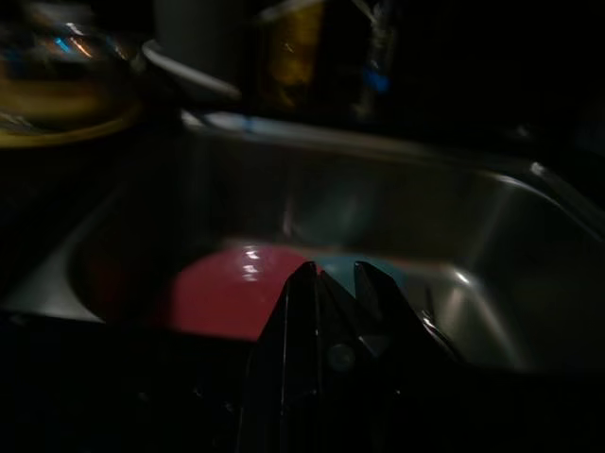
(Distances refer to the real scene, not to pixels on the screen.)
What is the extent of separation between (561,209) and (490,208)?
0.274ft

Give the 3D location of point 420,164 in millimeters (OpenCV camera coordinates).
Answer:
(157, -71, 515)

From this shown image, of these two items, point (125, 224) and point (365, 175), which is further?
point (365, 175)

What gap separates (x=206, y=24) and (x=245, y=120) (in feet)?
0.41

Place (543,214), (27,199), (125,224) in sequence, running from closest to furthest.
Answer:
1. (27,199)
2. (125,224)
3. (543,214)

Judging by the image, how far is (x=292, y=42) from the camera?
52.6 cm

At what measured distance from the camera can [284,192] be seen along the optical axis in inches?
21.52

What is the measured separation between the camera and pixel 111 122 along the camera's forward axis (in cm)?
35.0

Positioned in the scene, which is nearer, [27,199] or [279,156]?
[27,199]

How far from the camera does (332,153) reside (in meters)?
0.52

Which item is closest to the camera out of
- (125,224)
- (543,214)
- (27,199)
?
(27,199)

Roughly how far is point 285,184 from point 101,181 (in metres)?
0.26

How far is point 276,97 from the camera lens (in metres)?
0.56

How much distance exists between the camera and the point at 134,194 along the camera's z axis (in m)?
0.37

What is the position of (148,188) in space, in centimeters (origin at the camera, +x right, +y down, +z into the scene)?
(-16.2, -3.1, 40.4)

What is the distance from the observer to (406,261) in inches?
22.87

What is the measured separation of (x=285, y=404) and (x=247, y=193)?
0.49 m

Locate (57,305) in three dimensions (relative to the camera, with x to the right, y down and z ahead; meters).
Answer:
(-0.147, 0.053, 0.229)

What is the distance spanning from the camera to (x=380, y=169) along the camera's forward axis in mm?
523

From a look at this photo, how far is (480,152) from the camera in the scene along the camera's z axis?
0.53m

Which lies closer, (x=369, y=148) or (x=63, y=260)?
(x=63, y=260)

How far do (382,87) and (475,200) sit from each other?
0.655ft

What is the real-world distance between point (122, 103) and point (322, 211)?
0.30m
